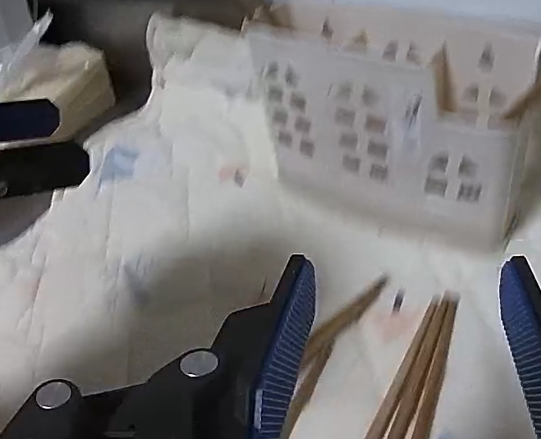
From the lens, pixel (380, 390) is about 27.3 cm away.
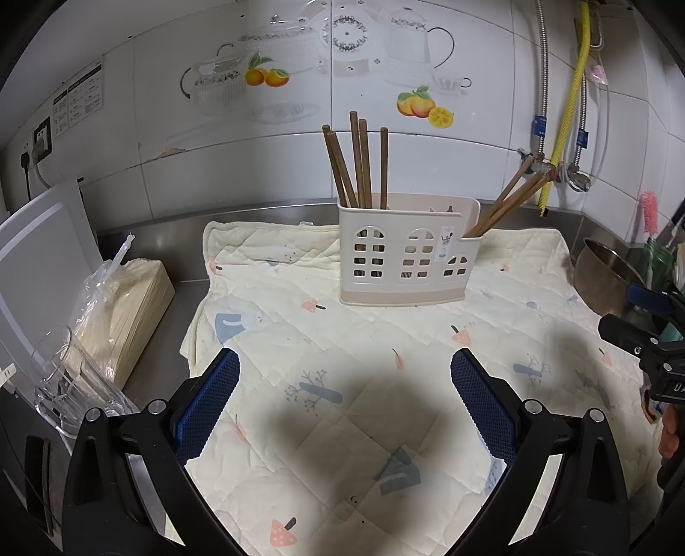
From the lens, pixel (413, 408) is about 23.7 cm away.
